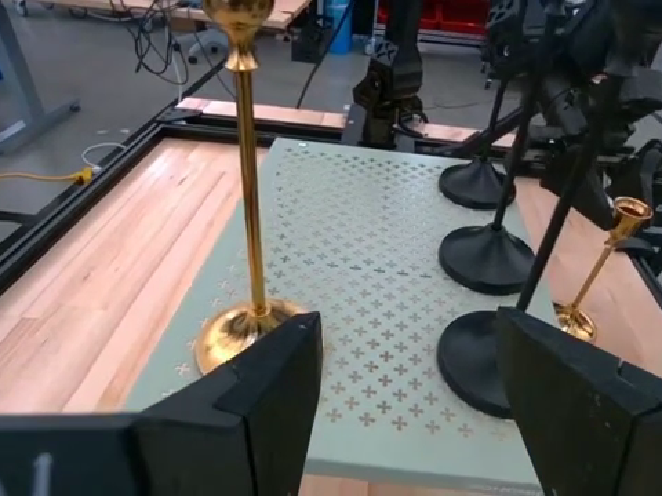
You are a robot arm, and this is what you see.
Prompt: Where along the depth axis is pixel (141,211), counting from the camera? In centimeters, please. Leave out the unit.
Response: 61

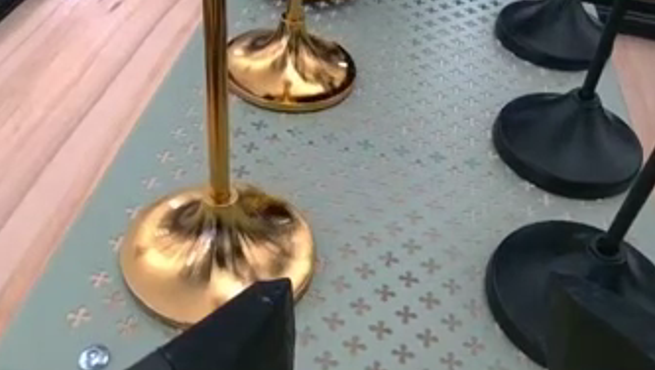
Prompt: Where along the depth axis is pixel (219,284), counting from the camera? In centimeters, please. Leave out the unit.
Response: 21

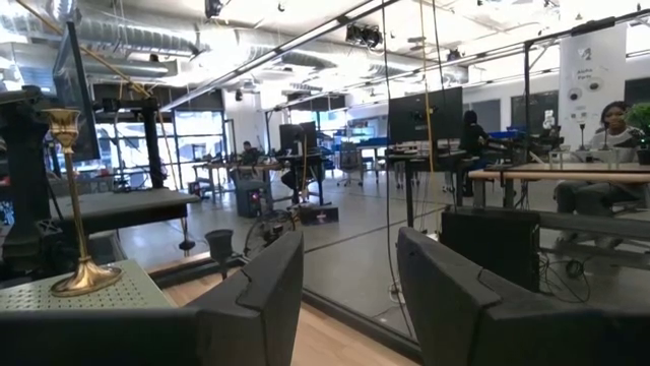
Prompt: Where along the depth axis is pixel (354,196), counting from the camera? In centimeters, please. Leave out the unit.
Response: 562

